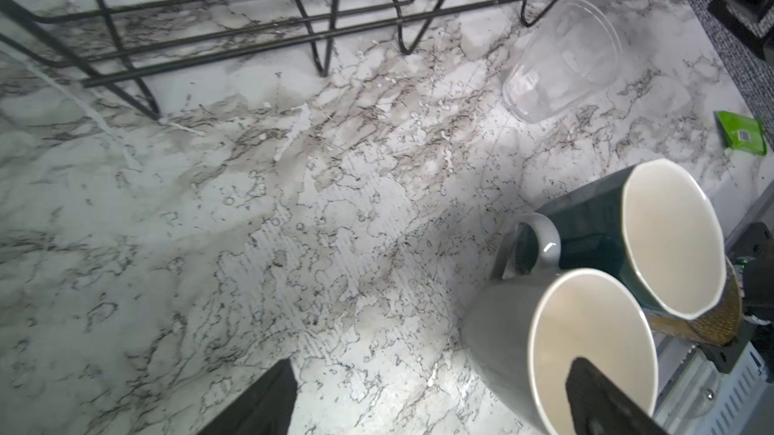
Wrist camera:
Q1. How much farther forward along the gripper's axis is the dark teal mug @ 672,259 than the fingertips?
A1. roughly 8.8 cm

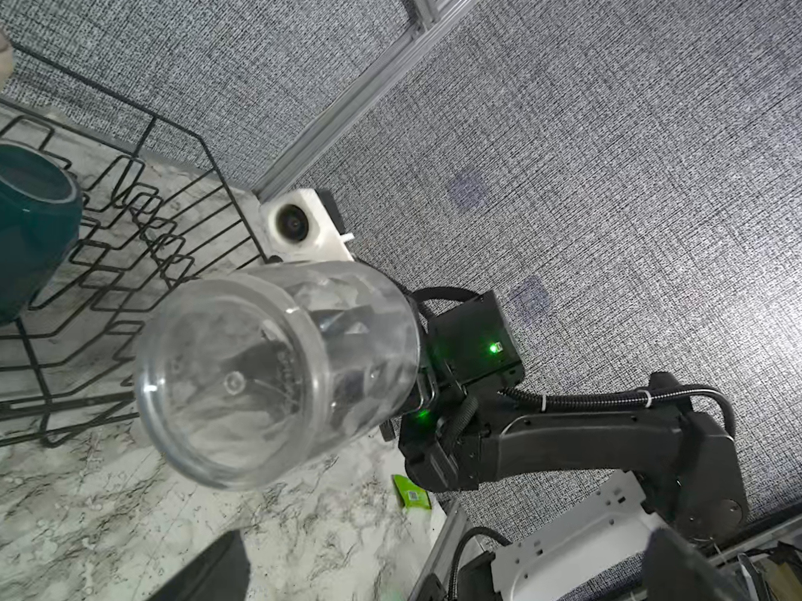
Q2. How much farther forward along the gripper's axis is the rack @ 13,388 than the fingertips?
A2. roughly 18.6 cm

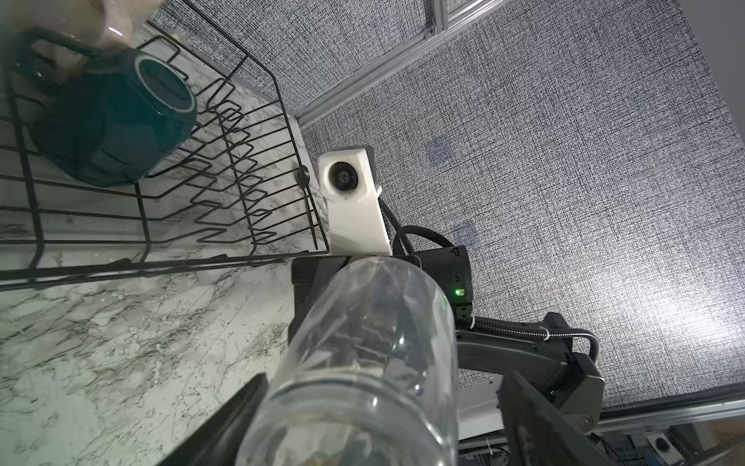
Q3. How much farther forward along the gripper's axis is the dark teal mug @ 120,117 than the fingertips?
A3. roughly 16.6 cm

